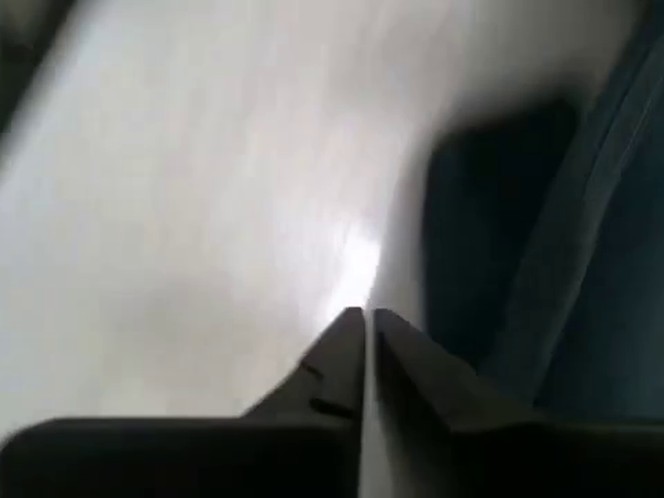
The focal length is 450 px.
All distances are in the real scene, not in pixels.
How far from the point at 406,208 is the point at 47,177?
19.0 cm

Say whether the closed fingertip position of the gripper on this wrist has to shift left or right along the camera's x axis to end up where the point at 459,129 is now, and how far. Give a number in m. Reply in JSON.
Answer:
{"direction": "right", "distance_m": 0.073}

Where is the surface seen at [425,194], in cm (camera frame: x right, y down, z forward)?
(5.6, -3.3, 27.1)

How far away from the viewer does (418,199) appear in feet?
0.886

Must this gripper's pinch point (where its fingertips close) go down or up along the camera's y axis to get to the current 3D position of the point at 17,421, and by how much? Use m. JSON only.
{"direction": "down", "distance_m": 0.058}

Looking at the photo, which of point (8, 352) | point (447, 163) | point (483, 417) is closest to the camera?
point (483, 417)

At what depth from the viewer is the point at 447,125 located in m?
0.283

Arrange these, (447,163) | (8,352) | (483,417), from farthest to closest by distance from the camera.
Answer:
1. (447,163)
2. (8,352)
3. (483,417)

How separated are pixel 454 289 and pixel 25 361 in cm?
22.4

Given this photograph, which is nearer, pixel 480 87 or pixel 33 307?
pixel 33 307

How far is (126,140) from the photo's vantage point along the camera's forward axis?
22.2 centimetres

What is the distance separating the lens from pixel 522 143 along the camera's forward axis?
0.953ft

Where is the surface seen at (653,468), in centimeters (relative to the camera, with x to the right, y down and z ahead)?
(2.5, 1.7, 3.4)

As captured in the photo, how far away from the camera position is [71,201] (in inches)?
8.36

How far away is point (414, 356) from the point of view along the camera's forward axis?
0.252ft

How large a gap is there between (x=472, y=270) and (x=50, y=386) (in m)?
0.230

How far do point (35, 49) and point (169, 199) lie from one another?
9.5 centimetres

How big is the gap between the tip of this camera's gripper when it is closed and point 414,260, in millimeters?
160

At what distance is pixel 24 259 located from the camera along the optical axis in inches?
8.02

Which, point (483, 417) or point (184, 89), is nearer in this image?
point (483, 417)

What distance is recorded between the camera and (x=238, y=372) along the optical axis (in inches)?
9.10

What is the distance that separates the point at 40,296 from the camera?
0.204 m

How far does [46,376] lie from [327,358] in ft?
0.610

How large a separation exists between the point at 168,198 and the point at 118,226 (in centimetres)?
2.8

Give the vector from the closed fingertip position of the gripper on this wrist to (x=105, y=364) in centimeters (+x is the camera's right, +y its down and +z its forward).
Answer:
(-11.7, 3.7, 10.2)

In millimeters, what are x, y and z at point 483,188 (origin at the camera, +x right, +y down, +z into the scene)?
(94, -37, 279)

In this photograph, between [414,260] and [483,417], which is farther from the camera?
[414,260]
